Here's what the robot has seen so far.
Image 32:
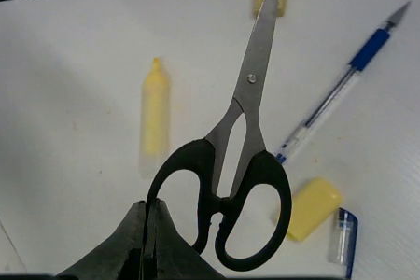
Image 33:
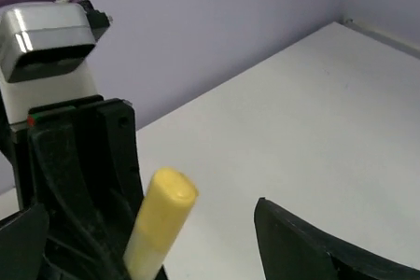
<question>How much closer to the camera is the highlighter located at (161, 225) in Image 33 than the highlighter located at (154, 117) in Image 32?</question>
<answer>12.9 cm</answer>
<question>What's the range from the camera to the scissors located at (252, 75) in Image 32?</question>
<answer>about 13.6 cm</answer>
